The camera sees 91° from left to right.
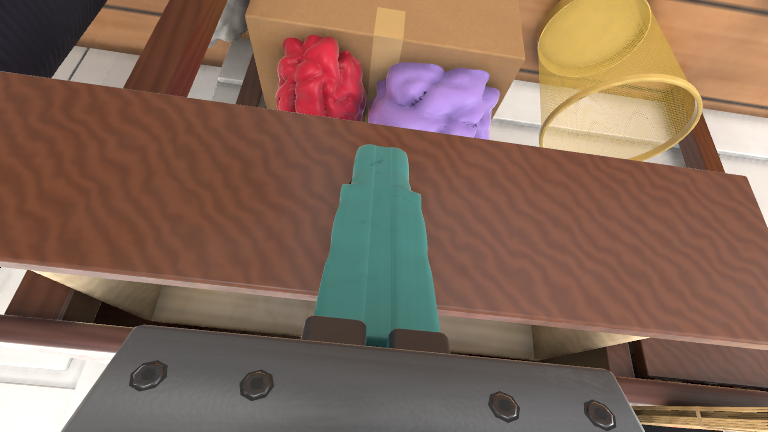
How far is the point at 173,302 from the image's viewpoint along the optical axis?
434 mm

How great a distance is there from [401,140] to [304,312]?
0.293m

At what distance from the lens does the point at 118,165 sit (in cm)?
19.4

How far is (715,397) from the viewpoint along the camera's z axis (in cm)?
32.0

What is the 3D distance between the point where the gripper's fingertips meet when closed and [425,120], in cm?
47.3

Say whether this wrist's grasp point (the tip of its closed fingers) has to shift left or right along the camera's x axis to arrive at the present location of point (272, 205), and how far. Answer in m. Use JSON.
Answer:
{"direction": "left", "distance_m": 0.055}

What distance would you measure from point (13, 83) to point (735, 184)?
42.5cm

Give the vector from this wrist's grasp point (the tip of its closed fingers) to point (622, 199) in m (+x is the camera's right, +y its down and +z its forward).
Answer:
(0.140, 0.013, 0.054)

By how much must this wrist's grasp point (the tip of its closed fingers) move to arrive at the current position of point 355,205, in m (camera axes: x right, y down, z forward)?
(-0.007, 0.020, -0.048)

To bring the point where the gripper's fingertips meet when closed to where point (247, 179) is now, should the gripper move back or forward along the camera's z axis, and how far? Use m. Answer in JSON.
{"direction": "forward", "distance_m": 0.032}

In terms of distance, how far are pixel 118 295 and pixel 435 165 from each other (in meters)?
0.331

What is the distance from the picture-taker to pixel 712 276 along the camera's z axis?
20.5 cm

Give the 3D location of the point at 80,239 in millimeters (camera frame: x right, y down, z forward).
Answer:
(-140, 11, 175)

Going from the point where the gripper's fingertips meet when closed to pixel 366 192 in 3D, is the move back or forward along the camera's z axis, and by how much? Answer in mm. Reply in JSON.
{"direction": "back", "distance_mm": 41}

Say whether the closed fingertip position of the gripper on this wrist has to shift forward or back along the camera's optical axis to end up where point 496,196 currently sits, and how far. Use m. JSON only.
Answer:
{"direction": "forward", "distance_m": 0.045}

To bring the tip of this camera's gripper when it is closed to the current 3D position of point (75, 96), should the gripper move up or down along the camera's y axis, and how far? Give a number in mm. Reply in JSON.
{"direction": "up", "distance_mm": 43}

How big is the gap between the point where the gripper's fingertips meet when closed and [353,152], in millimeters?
51

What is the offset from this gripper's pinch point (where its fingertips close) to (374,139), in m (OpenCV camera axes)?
(-0.004, -0.021, 0.053)

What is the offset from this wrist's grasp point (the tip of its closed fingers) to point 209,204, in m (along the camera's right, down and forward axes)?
(-0.086, 0.017, 0.023)

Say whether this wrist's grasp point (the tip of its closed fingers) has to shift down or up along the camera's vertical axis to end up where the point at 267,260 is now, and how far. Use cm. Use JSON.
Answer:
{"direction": "down", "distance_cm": 4.4}
